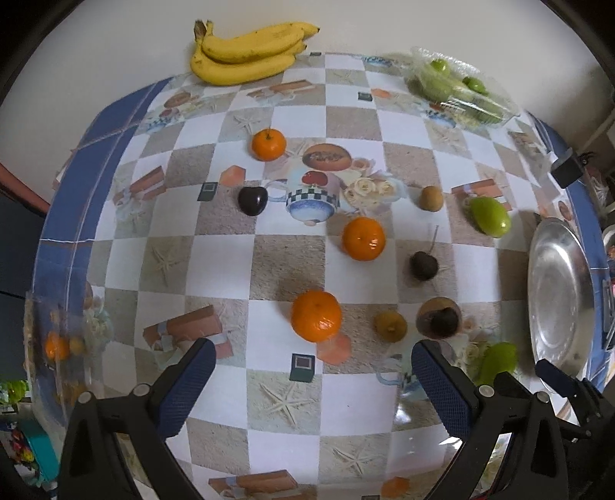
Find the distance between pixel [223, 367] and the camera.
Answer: 19.0 cm
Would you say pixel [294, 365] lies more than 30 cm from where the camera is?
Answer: No
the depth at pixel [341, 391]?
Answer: 18.5 cm
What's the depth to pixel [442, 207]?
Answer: 20.8 cm
